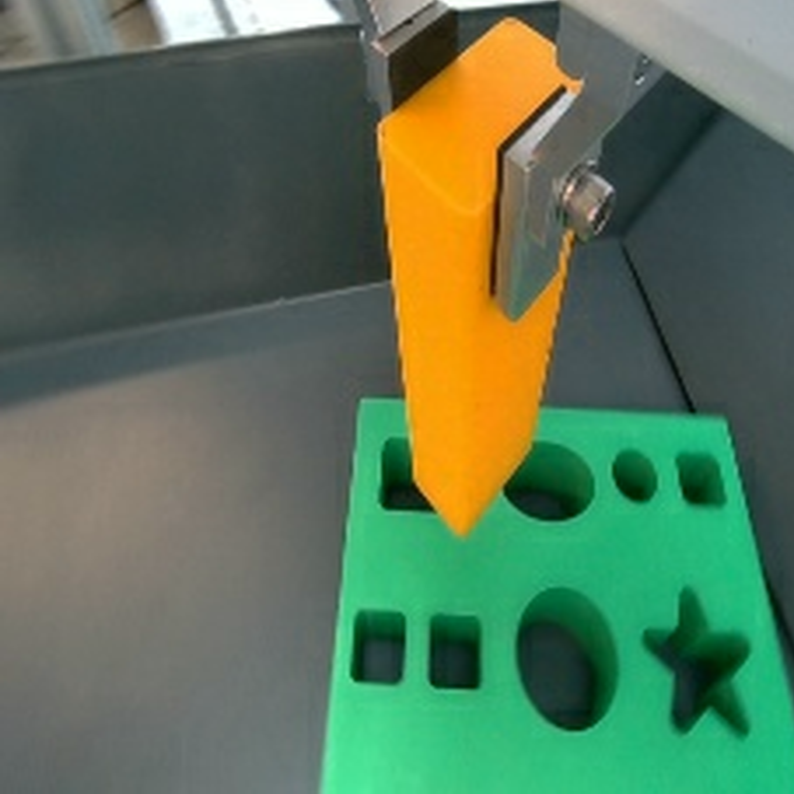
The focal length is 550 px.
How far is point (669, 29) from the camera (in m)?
0.073
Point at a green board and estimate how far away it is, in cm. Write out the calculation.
Location: (606, 624)
Opposite edges: (341, 598), (767, 598)
Size in the image = 767 − 341 = 426 px
Actual size ≈ 22.8 cm
Distance from the camera = focal length × actual size ÷ size in the image = 550 × 22.8 ÷ 426 = 29.4 cm
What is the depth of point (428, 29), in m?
0.125
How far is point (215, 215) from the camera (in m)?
0.387
